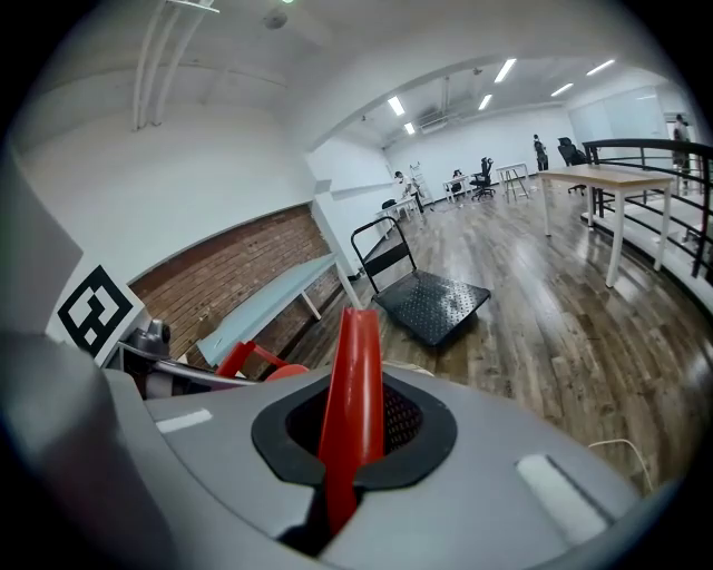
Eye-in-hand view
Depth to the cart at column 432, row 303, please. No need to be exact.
1.2 m
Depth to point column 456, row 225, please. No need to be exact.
2.9 m
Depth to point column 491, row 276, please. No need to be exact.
1.3 m
